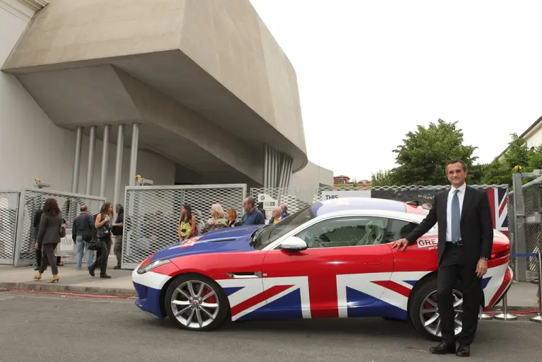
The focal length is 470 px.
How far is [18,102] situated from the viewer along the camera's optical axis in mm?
18078

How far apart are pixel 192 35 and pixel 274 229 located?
11.9 m

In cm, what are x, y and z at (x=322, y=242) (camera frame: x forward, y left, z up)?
(534, -58, -70)

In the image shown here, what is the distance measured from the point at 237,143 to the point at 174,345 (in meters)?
22.6

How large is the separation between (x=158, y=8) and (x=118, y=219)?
25.4 ft

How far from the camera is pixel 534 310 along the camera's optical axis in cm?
695

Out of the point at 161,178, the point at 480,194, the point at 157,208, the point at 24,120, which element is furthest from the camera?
the point at 161,178

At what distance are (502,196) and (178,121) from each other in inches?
572

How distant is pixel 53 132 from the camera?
19.9m

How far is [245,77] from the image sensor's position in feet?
67.6

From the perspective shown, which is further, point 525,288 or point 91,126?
point 91,126

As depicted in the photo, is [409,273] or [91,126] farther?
[91,126]

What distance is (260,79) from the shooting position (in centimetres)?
2258

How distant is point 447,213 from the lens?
455 centimetres

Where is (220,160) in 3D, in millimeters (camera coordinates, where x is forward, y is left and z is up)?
(25078, 2677, 1105)

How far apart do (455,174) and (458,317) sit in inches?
63.1

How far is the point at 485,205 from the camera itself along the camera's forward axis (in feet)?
14.5

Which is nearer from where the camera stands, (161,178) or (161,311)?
(161,311)

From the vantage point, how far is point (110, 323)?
5.85 meters

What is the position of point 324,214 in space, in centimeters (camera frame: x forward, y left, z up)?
(552, -62, -39)

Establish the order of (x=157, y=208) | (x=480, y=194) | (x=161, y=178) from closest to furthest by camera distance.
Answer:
(x=480, y=194) → (x=157, y=208) → (x=161, y=178)

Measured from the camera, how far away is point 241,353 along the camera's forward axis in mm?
4492

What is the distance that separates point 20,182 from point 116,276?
10.3 meters
